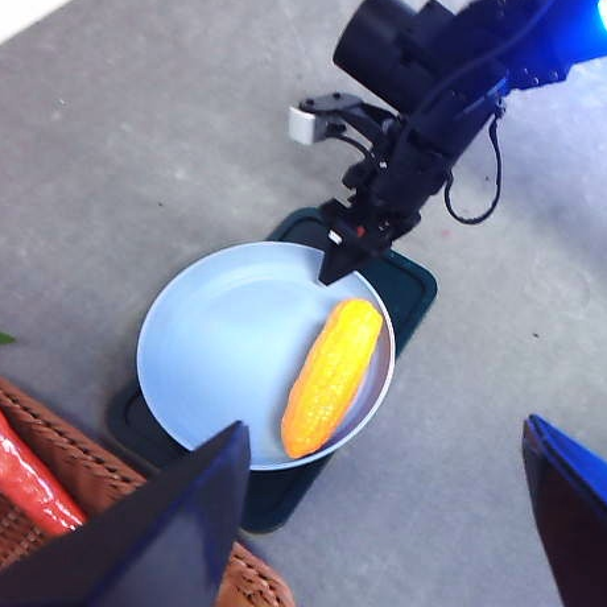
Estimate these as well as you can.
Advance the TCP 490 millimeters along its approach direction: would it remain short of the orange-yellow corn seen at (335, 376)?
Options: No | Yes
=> No
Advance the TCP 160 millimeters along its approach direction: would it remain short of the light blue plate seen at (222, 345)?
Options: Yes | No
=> Yes
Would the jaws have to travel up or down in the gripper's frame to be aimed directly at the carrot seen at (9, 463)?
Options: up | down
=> down
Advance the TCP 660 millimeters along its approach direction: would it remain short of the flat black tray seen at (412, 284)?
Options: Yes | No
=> No
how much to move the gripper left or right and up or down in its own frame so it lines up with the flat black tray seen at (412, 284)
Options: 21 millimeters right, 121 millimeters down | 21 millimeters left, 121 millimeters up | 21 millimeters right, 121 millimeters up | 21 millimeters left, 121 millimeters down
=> 21 millimeters right, 121 millimeters down
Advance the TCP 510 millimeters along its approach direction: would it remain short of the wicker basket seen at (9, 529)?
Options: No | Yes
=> No
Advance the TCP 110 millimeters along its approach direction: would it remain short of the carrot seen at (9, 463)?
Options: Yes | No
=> Yes
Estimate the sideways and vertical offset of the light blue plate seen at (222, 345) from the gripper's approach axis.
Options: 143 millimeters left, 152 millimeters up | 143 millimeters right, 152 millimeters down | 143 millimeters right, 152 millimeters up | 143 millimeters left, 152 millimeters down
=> 143 millimeters left, 152 millimeters down
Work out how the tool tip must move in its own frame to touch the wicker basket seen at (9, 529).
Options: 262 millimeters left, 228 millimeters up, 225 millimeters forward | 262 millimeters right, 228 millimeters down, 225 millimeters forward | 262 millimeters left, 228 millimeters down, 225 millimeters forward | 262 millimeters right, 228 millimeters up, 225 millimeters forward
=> 262 millimeters left, 228 millimeters down, 225 millimeters forward
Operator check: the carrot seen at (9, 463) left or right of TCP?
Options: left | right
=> left
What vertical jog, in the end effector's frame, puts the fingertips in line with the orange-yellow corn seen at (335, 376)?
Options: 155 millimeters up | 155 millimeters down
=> 155 millimeters down
